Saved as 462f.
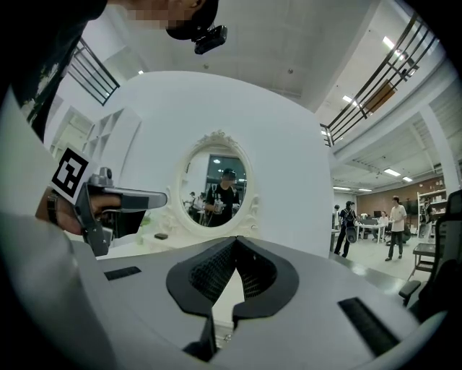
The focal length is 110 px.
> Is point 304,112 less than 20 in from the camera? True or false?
False
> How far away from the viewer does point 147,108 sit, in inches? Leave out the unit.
36.5
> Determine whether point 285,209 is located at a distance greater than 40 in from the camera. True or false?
False
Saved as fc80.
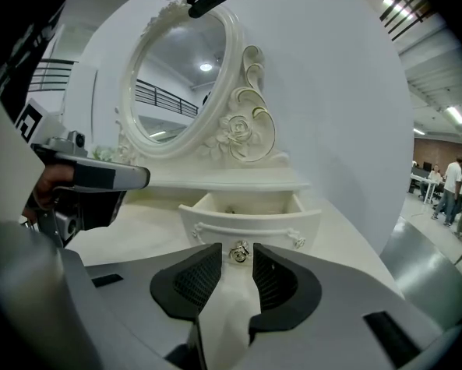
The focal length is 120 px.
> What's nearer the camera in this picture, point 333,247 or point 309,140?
point 333,247
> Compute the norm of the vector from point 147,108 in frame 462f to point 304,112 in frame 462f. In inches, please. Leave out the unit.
67.2
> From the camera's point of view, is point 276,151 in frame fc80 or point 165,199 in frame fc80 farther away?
point 165,199 in frame fc80
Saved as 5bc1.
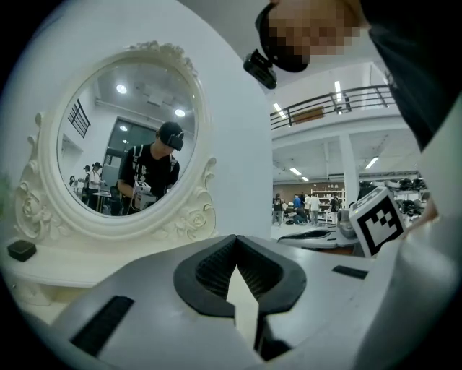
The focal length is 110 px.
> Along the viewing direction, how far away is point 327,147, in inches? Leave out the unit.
90.6
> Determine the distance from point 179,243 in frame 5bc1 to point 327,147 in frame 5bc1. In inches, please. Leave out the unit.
141.1
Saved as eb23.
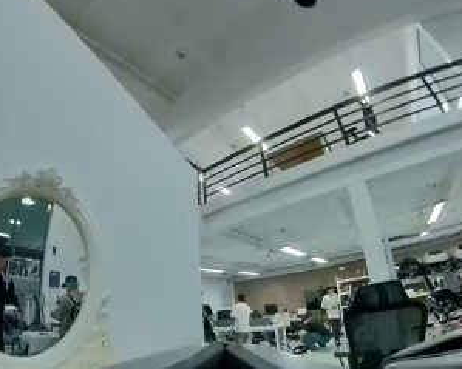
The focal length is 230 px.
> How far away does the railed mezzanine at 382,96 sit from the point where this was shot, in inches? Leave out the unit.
128.1
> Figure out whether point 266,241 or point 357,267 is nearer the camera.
point 266,241
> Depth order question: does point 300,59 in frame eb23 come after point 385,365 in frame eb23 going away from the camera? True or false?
True
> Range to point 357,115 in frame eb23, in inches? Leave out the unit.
130.9
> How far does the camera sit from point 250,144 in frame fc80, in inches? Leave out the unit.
10.3
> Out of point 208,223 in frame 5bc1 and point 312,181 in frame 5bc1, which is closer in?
point 208,223 in frame 5bc1
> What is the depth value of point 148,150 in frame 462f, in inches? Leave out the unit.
30.9
